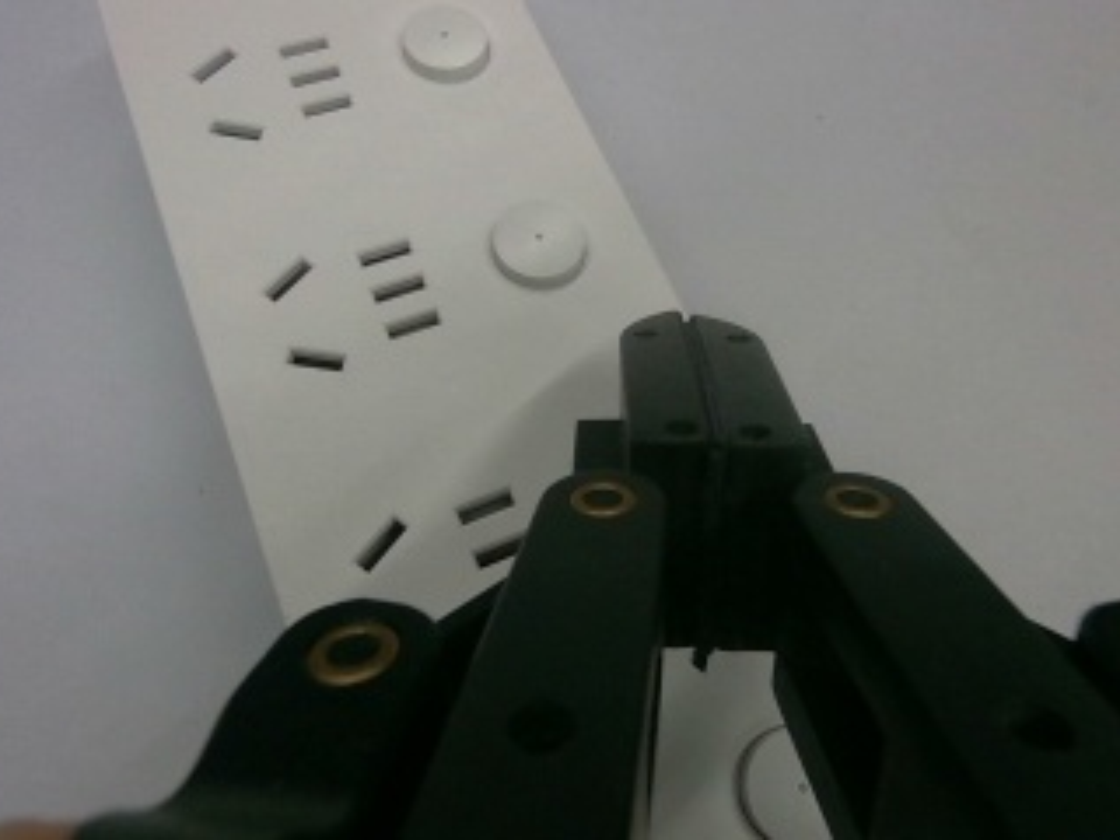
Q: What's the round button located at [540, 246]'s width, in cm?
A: 1.5 centimetres
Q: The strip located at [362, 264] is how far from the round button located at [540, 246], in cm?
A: 2.7 centimetres
